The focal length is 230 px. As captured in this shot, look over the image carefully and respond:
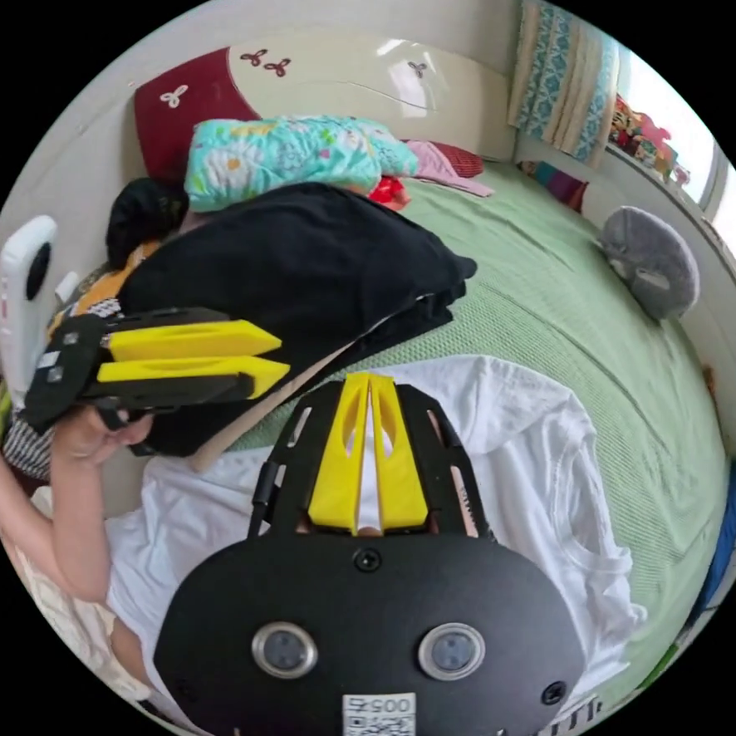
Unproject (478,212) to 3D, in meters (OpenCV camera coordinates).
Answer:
(0.273, -0.398, 0.468)

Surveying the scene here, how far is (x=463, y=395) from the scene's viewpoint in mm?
210

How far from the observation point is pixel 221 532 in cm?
15.7

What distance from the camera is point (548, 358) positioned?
252mm

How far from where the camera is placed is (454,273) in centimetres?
18.7

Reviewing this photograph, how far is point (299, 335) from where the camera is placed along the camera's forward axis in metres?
0.181

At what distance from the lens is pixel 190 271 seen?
187 millimetres

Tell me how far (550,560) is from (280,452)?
277 millimetres

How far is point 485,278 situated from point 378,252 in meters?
0.233

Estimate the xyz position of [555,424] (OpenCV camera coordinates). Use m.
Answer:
(0.206, 0.059, 0.197)

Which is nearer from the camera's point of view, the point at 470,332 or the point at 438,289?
the point at 438,289

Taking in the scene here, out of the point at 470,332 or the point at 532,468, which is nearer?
the point at 532,468

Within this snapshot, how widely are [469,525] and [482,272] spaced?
0.388 meters

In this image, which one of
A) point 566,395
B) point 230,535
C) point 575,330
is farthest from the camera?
point 575,330

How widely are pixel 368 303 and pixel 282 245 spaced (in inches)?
4.09

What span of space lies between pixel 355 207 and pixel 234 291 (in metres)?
0.149

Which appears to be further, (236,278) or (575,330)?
(575,330)

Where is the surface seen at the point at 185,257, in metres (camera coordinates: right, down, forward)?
(-0.198, -0.123, 0.190)

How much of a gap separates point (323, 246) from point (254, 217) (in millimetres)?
104

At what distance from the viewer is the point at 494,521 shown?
0.164 meters

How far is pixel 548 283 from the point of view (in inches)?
13.31

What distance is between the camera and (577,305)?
31.7cm

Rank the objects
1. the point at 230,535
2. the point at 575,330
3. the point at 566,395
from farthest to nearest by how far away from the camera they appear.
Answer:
the point at 575,330 → the point at 566,395 → the point at 230,535
